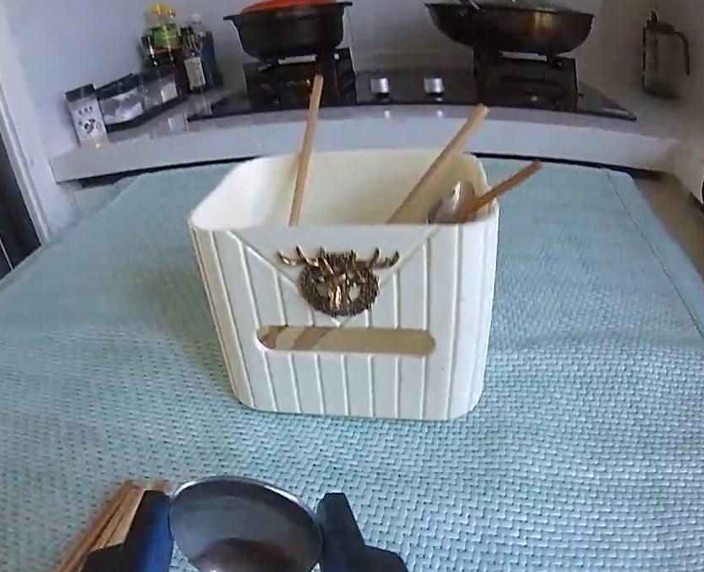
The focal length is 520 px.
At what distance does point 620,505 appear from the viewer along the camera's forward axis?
0.239m

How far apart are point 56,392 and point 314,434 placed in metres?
0.210

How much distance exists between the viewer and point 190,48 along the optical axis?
44.47 inches

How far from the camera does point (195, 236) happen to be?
260mm

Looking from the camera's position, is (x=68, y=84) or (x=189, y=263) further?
(x=68, y=84)

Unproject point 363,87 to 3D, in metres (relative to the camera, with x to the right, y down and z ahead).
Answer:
(0.036, -0.375, 0.928)

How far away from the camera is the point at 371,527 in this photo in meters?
0.238

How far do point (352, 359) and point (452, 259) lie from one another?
0.266 feet

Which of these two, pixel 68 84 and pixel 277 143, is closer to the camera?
pixel 277 143

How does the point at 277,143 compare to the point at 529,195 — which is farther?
the point at 277,143

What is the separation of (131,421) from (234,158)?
0.542m

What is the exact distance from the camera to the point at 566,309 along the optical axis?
39.4cm

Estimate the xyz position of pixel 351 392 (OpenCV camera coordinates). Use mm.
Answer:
(0, 62, 296)

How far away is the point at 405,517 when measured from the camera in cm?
24.2

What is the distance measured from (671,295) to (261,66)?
2.726 feet

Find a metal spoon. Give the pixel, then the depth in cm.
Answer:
[247, 535], 9.7 cm

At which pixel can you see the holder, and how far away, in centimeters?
[347,309], 26.2 centimeters

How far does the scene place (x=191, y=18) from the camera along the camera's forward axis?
3.742 feet

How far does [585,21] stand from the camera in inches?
30.33
